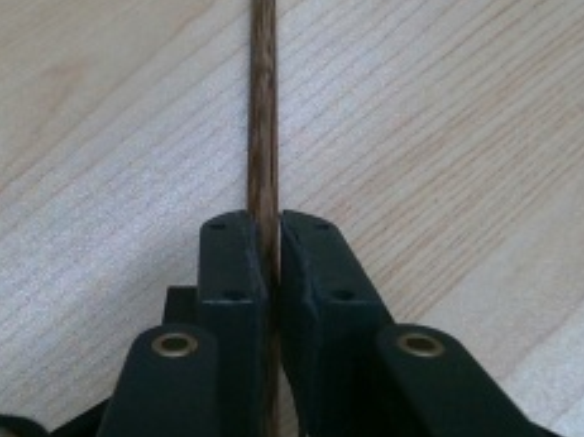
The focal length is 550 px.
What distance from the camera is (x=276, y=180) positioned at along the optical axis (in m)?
0.119

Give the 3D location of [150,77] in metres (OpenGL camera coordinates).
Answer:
(-0.033, 0.033, -0.125)

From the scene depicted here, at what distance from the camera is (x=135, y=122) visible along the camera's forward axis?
0.121 metres

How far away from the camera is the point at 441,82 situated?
135mm

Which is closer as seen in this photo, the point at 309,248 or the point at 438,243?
the point at 309,248

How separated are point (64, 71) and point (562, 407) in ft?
0.416

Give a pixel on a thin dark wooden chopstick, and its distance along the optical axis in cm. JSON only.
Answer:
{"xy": [264, 77], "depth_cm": 12.8}

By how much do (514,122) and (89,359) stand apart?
0.107 meters

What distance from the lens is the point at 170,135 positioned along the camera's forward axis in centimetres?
12.1

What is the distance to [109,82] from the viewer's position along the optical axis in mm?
123

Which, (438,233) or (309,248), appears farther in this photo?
(438,233)

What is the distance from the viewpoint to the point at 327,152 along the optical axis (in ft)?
0.409

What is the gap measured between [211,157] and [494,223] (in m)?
0.062

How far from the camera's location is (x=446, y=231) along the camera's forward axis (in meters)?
0.122

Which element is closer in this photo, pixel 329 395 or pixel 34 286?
pixel 329 395

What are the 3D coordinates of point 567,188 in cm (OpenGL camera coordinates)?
(5.9, 0.7, -12.9)

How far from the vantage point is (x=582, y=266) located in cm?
12.3

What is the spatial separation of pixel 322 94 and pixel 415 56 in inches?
0.99
